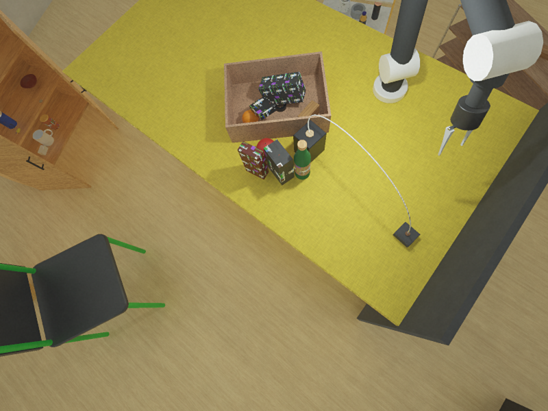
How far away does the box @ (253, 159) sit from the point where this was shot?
The box @ (253, 159) sits about 1.09 metres away.

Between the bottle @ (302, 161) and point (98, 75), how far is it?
Looks like 1.11 metres.

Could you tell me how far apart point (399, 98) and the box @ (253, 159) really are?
0.67 metres or so.

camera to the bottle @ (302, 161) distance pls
The depth is 1.08 metres.

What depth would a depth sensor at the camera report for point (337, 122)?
Maybe 1.29 metres.

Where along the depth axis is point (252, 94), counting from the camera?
About 1.36 metres from the camera.

